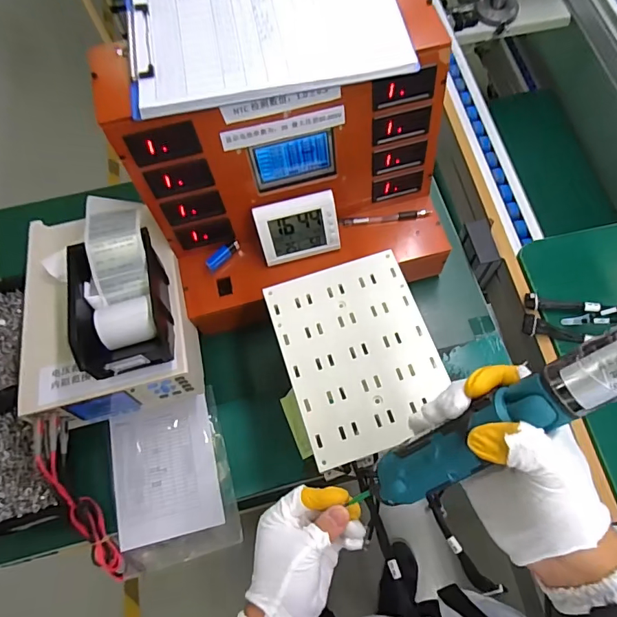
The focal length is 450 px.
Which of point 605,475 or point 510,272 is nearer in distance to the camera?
point 605,475

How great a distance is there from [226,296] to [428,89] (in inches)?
15.11

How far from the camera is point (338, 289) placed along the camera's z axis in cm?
56.3

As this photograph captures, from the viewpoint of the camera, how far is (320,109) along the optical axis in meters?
0.545

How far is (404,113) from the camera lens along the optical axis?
57.2 centimetres

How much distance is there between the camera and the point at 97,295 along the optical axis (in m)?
0.589

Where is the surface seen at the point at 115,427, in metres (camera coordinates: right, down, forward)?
(-0.285, 0.178, 0.668)

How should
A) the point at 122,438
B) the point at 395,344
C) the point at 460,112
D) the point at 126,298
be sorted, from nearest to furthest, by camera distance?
the point at 395,344 → the point at 126,298 → the point at 122,438 → the point at 460,112

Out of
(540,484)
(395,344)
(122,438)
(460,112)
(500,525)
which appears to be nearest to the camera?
(540,484)

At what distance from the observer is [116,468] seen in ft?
2.127

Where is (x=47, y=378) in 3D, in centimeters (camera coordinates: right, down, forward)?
(-33.1, 9.1, 58.1)

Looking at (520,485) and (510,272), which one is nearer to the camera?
(520,485)

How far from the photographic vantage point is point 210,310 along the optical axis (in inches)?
26.49

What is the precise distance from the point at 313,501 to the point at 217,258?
38.9 centimetres

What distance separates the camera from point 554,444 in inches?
10.04

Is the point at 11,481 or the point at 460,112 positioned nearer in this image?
the point at 11,481

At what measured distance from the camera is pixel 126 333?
0.580m

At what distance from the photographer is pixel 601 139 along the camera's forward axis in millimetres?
1205

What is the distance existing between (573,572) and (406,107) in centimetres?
51.4

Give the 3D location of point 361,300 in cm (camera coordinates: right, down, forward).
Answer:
(6.6, -0.8, 55.4)

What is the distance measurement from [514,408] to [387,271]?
321 millimetres

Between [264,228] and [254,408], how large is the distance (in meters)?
0.280

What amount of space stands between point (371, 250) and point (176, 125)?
0.314 metres
